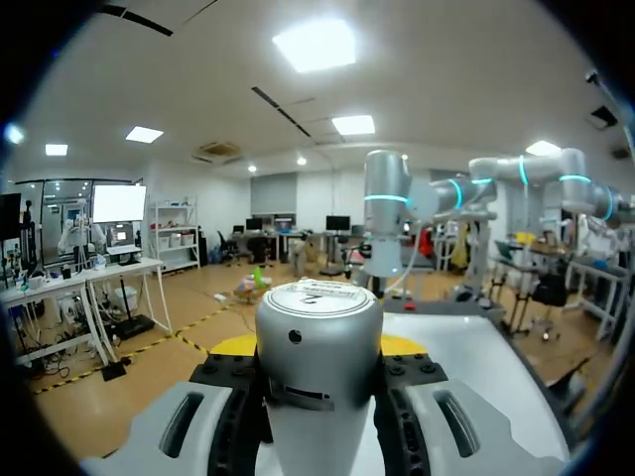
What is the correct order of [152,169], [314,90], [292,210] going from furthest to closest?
1. [292,210]
2. [152,169]
3. [314,90]

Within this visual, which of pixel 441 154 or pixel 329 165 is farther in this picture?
pixel 329 165

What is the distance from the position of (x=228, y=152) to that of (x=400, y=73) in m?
3.653

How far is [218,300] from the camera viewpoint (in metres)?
2.594

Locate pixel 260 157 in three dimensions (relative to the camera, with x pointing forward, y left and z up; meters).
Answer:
(4.278, 1.386, 1.976)

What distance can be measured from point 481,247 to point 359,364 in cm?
241.9

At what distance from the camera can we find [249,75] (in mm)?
1594

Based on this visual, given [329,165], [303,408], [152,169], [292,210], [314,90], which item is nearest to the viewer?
[303,408]

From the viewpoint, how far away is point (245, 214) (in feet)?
19.660

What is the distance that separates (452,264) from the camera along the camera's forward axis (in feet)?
13.774

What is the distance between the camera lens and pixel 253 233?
5506 millimetres

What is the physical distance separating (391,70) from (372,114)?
1.051m

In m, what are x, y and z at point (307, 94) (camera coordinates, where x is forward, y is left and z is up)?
(2.103, 0.188, 1.857)

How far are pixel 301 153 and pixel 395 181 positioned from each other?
4.204m

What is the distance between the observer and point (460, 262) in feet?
11.750

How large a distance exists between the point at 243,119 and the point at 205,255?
352.8 cm

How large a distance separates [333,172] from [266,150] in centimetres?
195.1

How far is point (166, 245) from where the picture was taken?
142.34 inches

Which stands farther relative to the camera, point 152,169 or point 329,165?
point 329,165

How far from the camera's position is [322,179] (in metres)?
5.382

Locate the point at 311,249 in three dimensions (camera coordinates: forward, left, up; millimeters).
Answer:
(3843, 207, -75)

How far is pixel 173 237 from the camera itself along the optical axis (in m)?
3.767

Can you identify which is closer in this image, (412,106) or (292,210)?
(412,106)
